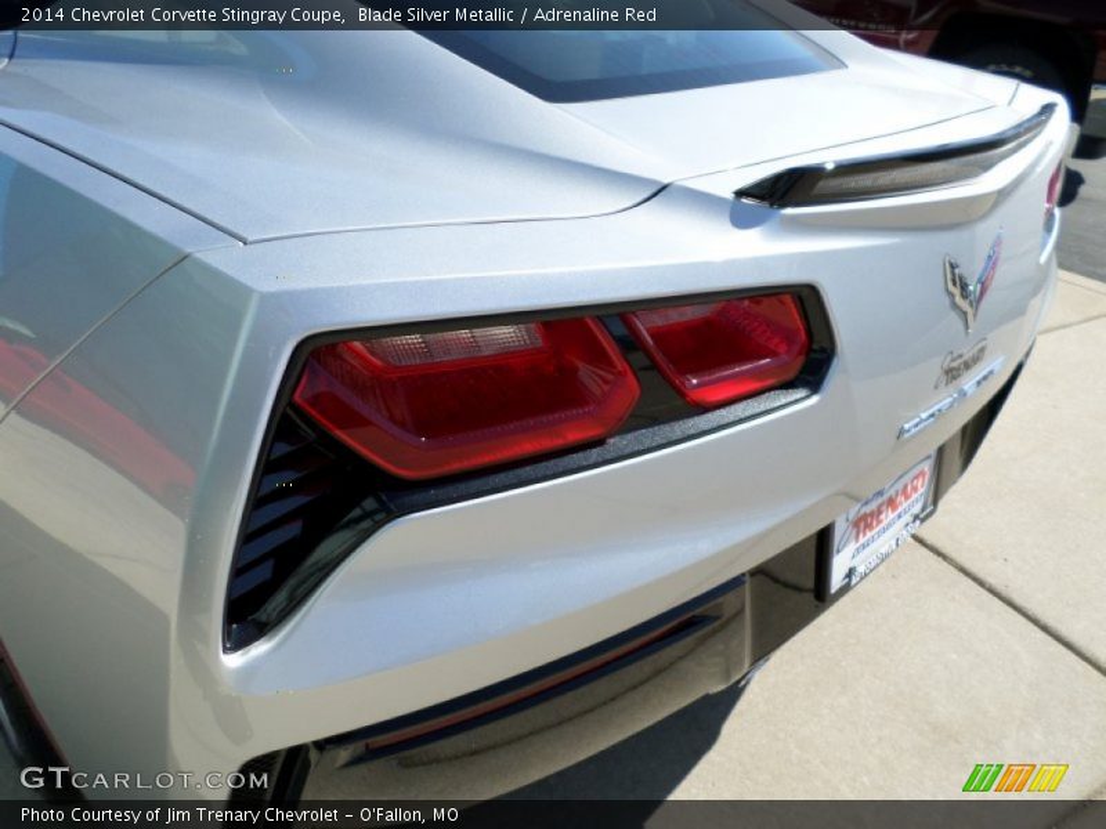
Q1. Which one's nearer, the rear bumper or the license plate?
A1. rear bumper

